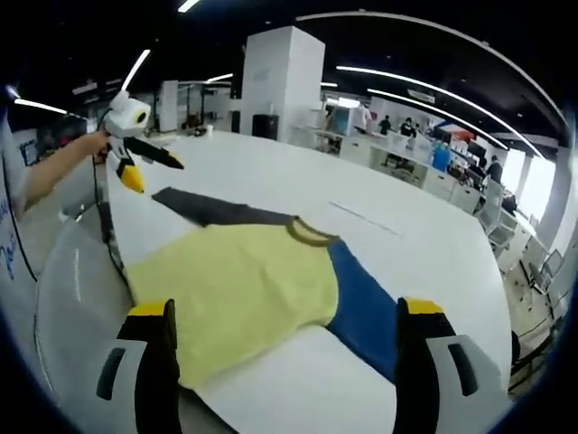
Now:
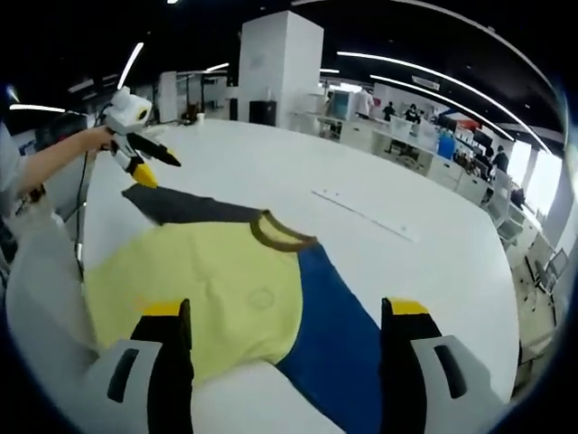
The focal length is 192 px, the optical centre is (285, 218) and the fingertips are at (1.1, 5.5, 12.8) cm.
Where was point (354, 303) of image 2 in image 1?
[374, 283]
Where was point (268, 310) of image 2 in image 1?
[312, 288]
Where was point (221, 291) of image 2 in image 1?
[273, 276]
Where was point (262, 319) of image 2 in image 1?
[309, 295]
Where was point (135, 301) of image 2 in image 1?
[192, 288]
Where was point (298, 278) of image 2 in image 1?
[331, 266]
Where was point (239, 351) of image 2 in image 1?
[297, 318]
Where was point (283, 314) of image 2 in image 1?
[324, 291]
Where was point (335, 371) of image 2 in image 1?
[368, 330]
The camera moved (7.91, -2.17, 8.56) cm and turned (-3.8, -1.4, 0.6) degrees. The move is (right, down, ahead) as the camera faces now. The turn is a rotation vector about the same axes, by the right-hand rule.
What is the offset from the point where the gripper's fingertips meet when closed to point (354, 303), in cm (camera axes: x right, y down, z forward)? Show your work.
In image 1: (374, 283)
Lens distortion: large, but it has little effect on this depth
With the camera's turn undone = (374, 283) rotated by (3.8, 1.4, -0.6) degrees = (379, 269)
Disparity in y = 269 − 303 = -34 px
Pixels from centre = 269 − 218 = 51 px
Depth = (focal length × move down − pixels from centre × move ahead) ÷ disparity = (192 × (-2.17) − 51 × 8.56) ÷ (-34) = (-416.64 − 436.56) ÷ (-34) = -853.2 ÷ (-34) = 25.1 cm
Right of the camera ≈ 10.2 cm
Down from the camera ≈ 12.6 cm
Offset = (right, down, depth) − fingertips = (10.2, 12.6, 25.1) − (1.1, 5.5, 12.8) = (9.1, 7.1, 12.3) cm
Between the fingers? no
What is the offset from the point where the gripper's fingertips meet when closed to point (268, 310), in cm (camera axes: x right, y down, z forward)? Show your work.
In image 1: (312, 288)
Lens distortion: too large to triangulate
Estimated depth ≈ 22.9 cm
Right of the camera ≈ -2.2 cm
Down from the camera ≈ 12.1 cm
Offset = (right, down, depth) − fingertips = (-2.2, 12.1, 22.9) − (1.1, 5.5, 12.8) = (-3.3, 6.6, 10.1) cm
Between the fingers? no
